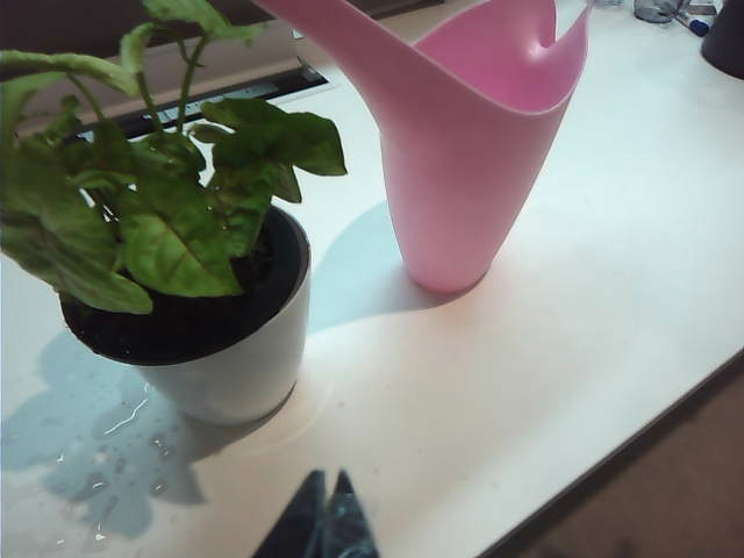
**Question:** how far left or right do the fingers have to go to be in line with the pot near (x=223, y=355)
**Answer:** 76 millimeters left.

**Question:** how much further forward from the fingertips to the pot near (x=223, y=355)
**Answer:** Close to 160 millimeters.

